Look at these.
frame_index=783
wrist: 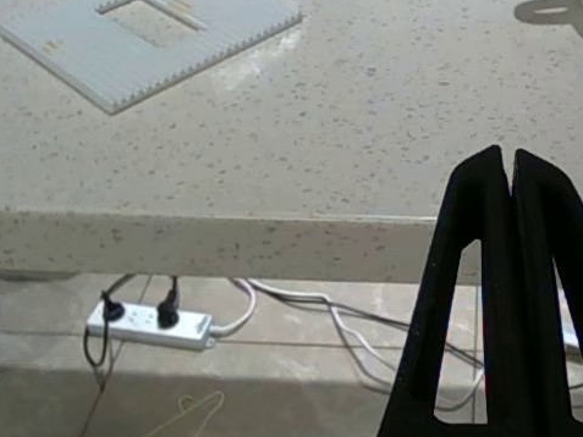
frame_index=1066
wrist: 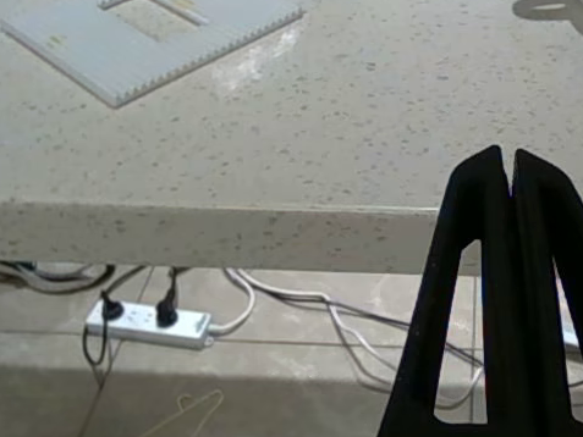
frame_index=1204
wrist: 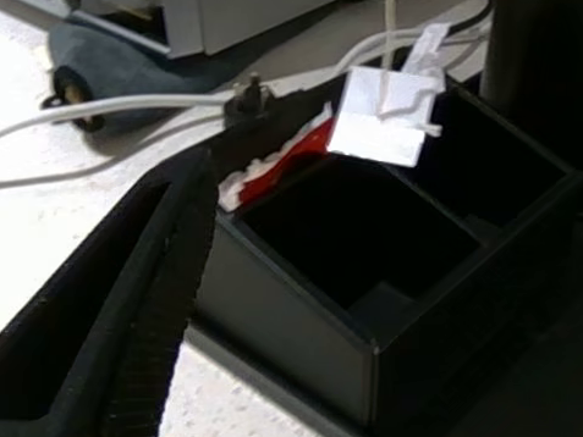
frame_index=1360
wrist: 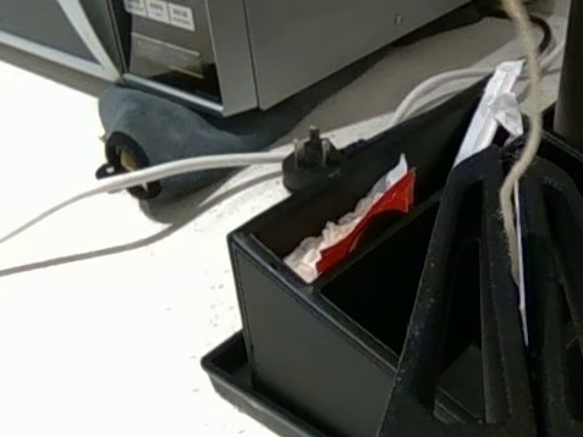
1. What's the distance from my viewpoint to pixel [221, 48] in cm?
51.3
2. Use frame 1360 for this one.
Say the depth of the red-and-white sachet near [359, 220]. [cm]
32.1
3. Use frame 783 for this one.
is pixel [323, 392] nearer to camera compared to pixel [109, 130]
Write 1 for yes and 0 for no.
0
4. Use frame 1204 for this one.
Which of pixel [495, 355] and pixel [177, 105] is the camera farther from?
pixel [177, 105]
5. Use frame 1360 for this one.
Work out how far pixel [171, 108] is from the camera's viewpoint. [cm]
54.8
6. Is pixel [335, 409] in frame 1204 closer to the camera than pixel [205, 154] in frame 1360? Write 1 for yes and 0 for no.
1
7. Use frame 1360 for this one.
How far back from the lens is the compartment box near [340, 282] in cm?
30.5
